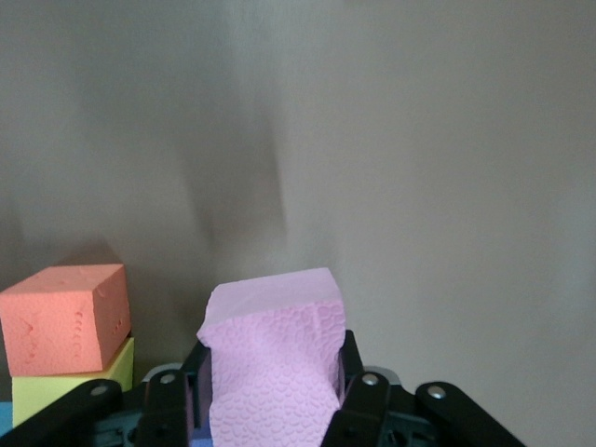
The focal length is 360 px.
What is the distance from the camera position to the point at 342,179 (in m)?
0.31

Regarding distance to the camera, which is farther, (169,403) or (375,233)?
(375,233)

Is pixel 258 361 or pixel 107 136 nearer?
pixel 258 361

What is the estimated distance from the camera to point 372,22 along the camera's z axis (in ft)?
0.94

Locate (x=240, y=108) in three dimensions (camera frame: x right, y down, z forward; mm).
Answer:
(-48, -94, 285)

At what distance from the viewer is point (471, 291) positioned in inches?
13.65

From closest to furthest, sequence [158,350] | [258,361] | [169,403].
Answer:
[169,403], [258,361], [158,350]

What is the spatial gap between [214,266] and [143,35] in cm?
18.5

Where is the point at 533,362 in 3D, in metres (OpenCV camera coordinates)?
(0.243, 0.141, 0.373)

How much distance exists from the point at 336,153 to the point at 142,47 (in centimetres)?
16.8

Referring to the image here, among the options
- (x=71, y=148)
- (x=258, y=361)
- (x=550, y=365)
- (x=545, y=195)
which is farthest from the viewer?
(x=550, y=365)

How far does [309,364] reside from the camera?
143 millimetres

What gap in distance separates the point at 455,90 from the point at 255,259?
224 mm

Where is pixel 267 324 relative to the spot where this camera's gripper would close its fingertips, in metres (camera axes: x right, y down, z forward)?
(-0.003, -0.024, -0.023)

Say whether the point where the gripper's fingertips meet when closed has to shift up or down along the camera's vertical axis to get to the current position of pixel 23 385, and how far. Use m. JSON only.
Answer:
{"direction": "down", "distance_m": 0.043}

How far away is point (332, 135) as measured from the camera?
0.30 m

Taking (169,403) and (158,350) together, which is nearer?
(169,403)

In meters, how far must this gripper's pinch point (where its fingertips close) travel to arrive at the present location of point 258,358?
0.03

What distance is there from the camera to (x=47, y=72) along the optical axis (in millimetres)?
261

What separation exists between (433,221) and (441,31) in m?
0.16

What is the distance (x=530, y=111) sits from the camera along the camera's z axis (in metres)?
0.32

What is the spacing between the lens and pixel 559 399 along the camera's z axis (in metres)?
0.39

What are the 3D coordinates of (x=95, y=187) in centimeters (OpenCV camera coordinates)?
(-16.1, -3.1, 28.1)

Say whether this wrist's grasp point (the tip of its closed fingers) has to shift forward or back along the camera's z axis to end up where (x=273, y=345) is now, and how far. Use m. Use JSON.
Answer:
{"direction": "back", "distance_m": 0.022}

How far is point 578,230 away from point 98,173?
43.8 cm

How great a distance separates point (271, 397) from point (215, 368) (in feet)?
0.08

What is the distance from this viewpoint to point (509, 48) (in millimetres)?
305
